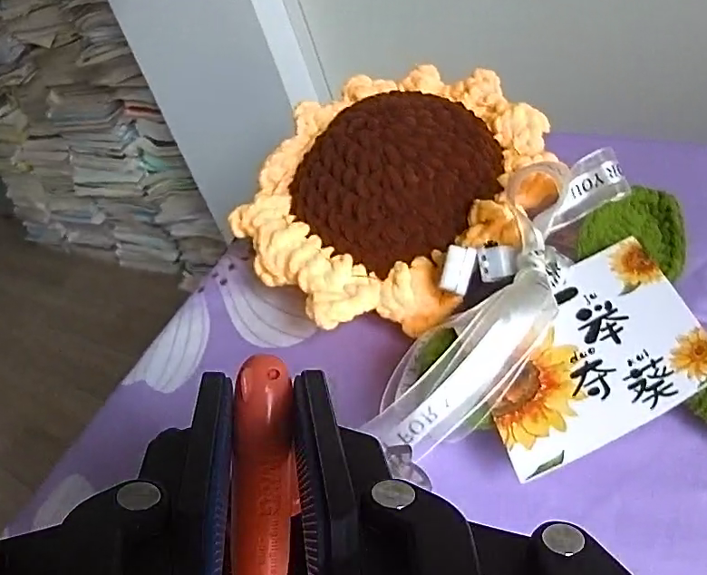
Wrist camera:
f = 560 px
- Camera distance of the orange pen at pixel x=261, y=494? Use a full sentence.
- From the viewpoint of this photo, the orange pen at pixel x=261, y=494 is 11.4 cm away.
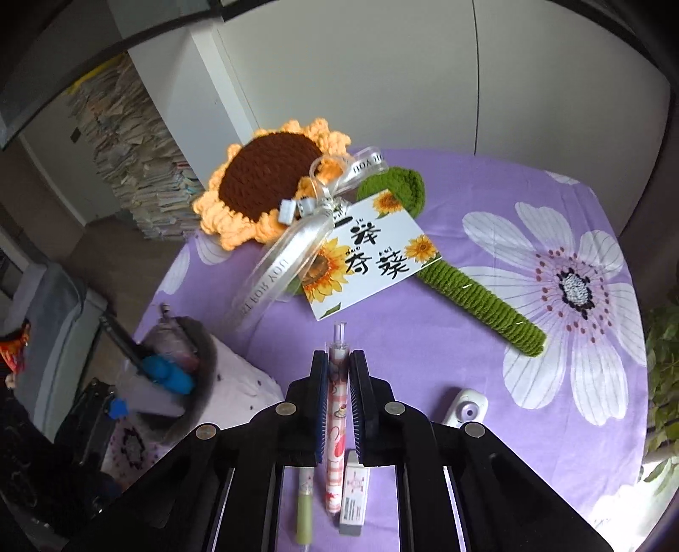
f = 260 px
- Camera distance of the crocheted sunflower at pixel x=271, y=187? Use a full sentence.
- From the viewpoint of this photo, the crocheted sunflower at pixel x=271, y=187 is 24.5 cm away.
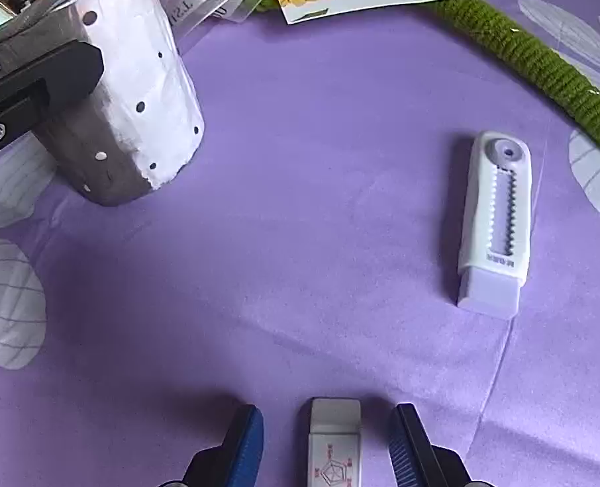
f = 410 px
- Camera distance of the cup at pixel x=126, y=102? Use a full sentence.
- From the viewpoint of this photo, the cup at pixel x=126, y=102 is 12.4 cm away.
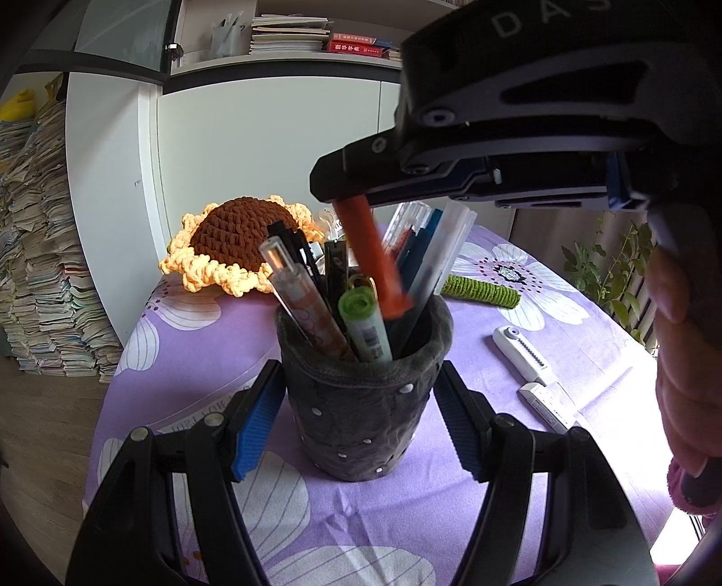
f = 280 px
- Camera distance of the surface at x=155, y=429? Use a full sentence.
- From the viewpoint of this photo, the surface at x=155, y=429 is 13.4 cm away.
